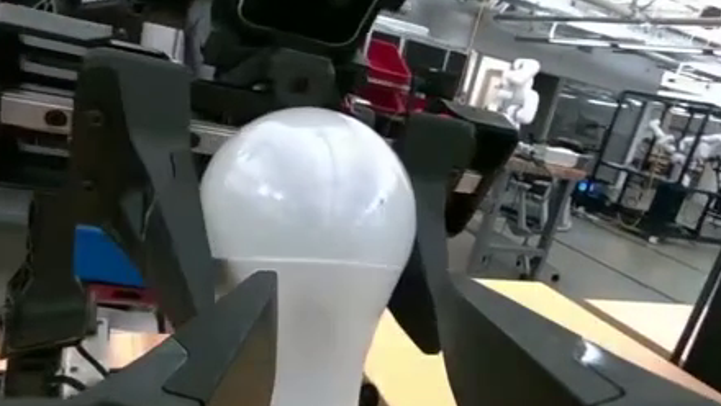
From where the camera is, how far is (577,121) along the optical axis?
6.264m

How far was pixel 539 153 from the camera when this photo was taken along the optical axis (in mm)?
3509

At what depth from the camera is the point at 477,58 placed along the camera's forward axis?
487.0 centimetres

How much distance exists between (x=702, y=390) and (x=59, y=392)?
1.104 m

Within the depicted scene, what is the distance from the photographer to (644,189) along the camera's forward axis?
6.514 meters

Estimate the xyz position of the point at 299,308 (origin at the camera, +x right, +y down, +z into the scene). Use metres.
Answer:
(-0.016, 0.026, 0.131)

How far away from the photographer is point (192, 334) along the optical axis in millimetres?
73

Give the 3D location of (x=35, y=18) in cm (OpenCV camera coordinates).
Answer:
(-10.2, -5.8, 15.6)

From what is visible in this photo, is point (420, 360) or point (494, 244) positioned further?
point (494, 244)

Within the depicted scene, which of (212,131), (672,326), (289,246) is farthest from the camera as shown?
(672,326)

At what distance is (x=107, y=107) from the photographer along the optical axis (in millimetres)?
152

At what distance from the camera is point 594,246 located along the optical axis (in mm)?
5571

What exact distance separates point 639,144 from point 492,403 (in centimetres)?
710.2

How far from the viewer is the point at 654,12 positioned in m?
5.536

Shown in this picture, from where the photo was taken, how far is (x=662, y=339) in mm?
1471

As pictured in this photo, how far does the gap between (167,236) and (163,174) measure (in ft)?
0.066

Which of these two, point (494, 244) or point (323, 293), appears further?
point (494, 244)

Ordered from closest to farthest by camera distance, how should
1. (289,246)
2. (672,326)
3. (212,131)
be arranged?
(289,246) → (212,131) → (672,326)

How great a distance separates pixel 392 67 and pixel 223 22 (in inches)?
173.01

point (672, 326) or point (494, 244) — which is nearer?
point (672, 326)

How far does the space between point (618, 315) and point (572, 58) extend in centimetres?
497.1

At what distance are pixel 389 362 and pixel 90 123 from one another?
75.1 cm

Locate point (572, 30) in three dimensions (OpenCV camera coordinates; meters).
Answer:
(2.222, -1.826, 5.804)
